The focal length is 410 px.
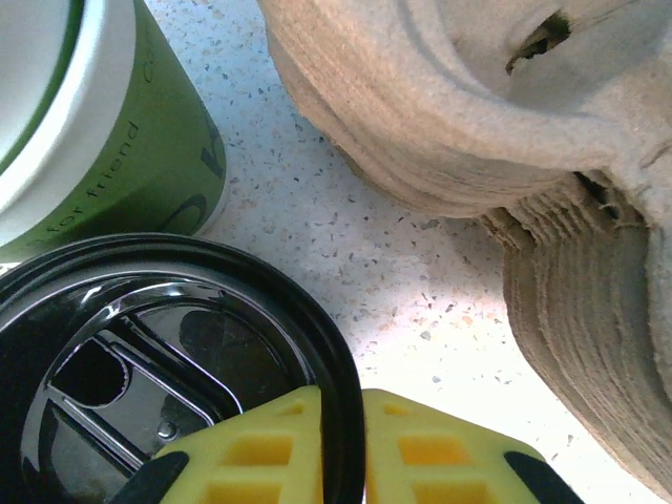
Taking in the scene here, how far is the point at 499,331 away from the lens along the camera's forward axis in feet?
0.528

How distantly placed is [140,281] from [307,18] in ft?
0.229

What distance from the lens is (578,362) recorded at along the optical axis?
86 millimetres

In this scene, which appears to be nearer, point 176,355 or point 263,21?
point 176,355

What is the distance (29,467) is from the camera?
0.325 feet

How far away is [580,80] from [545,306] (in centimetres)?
4.8

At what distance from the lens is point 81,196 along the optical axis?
0.261 ft

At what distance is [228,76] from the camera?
175mm

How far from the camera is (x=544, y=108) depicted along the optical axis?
75mm

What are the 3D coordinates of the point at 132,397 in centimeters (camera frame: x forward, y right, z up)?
(10.5, -5.3, -3.6)

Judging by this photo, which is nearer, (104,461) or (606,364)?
(606,364)

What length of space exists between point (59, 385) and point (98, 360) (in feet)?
0.034

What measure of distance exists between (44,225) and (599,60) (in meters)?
0.111

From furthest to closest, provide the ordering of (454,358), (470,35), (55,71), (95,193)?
(454,358) > (470,35) > (95,193) > (55,71)

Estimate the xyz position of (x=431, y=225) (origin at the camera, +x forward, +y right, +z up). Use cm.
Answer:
(16.6, 3.8, 1.2)

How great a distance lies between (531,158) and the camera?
64 mm

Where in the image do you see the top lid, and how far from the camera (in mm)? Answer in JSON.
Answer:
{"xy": [158, 347], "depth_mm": 107}

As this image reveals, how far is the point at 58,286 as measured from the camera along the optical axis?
0.290 ft
